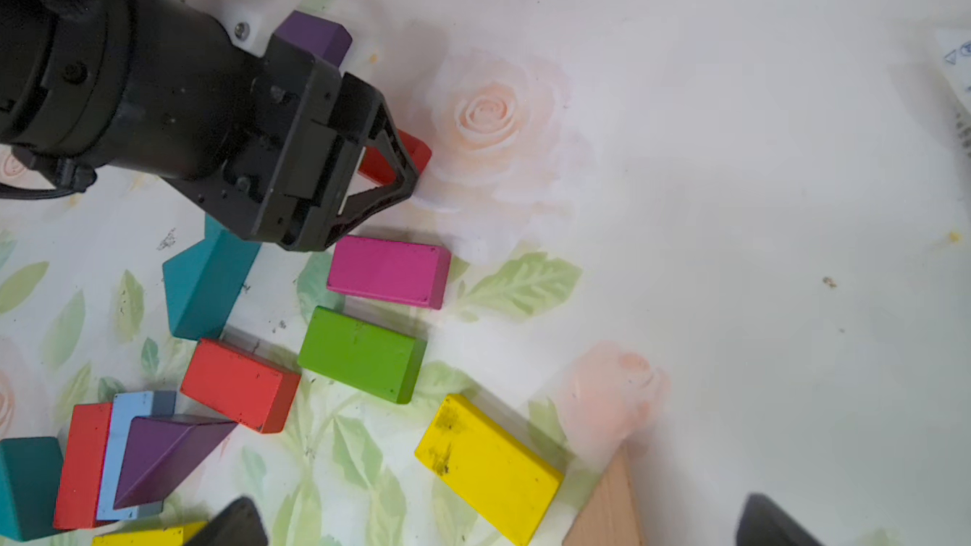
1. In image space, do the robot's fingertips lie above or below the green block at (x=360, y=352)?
below
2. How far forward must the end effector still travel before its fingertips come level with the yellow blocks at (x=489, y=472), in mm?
80 millimetres
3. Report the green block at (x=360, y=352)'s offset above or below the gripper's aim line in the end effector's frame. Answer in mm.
down by 63 millimetres
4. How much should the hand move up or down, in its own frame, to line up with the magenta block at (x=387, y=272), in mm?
down by 35 millimetres
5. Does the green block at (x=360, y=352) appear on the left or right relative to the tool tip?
left
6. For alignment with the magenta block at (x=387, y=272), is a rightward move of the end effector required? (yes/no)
no
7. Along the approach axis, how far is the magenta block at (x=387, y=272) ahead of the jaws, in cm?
14.8 centimetres
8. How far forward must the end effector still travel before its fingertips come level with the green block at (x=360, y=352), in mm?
125 millimetres
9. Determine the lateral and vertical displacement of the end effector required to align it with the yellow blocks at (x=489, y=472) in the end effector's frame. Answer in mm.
left by 5 millimetres; down by 85 millimetres
